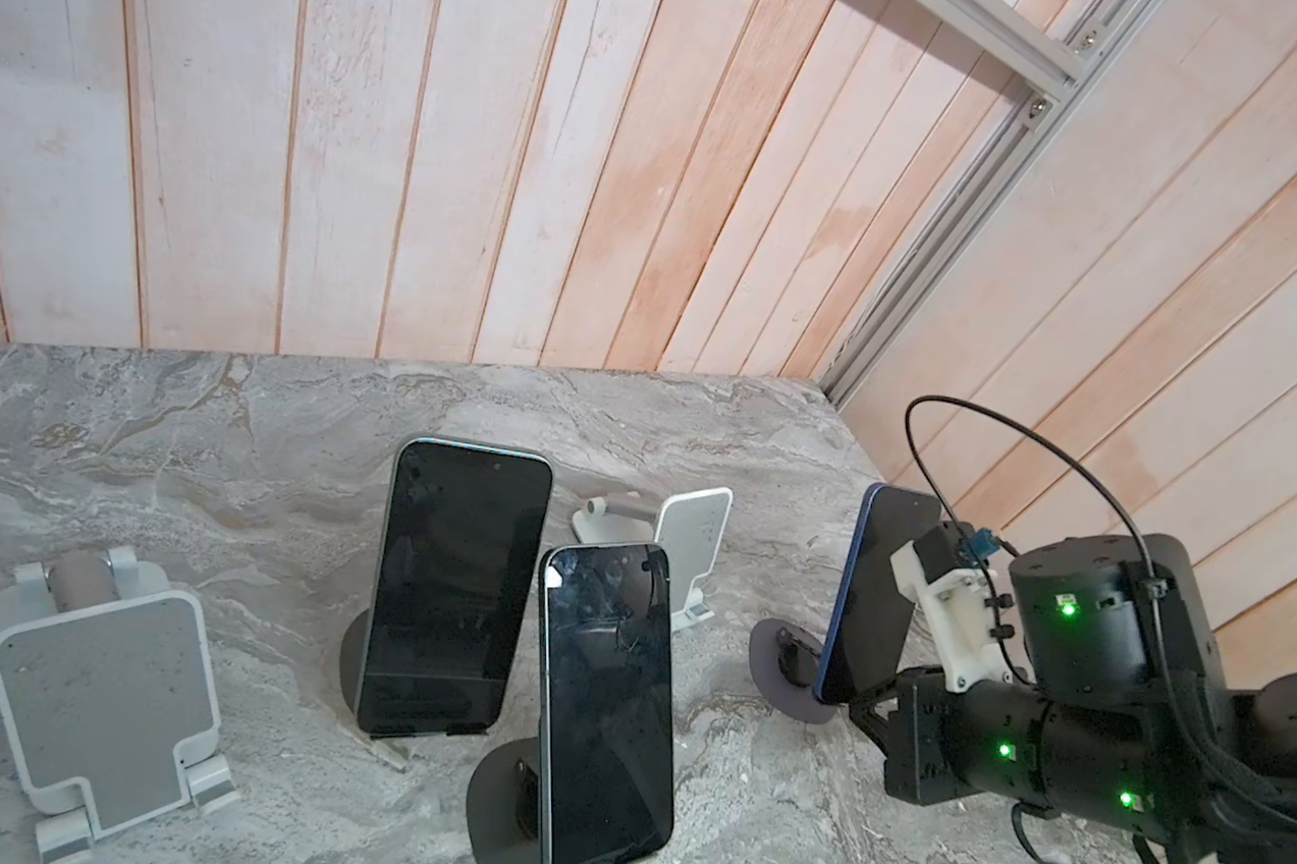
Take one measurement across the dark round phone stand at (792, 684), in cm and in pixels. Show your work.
Physical size ≈ 7.9 cm
Edge pixels: (775, 618), (803, 721)
Apparent size = √((803 - 775)² + (721 - 618)²) = 107 px
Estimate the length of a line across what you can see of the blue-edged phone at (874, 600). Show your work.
Physical size ≈ 14.5 cm
Edge pixels: (846, 703), (906, 489)
Apparent size = √((906 - 846)² + (703 - 489)²) = 222 px
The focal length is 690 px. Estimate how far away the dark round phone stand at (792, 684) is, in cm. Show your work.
Depth = focal length × physical size / apparent size = 690 × 7.9 / 107 = 50.9 cm
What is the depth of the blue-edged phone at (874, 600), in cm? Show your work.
Depth = focal length × physical size / apparent size = 690 × 14.5 / 222 = 45.1 cm
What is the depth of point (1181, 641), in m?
0.285
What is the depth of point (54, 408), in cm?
39.2
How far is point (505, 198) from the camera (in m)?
0.509
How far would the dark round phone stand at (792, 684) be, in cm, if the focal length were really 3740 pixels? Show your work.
Depth = focal length × physical size / apparent size = 3740 × 7.9 / 107 = 276.1 cm
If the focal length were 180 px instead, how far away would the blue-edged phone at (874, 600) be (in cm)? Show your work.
Depth = focal length × physical size / apparent size = 180 × 14.5 / 222 = 11.8 cm
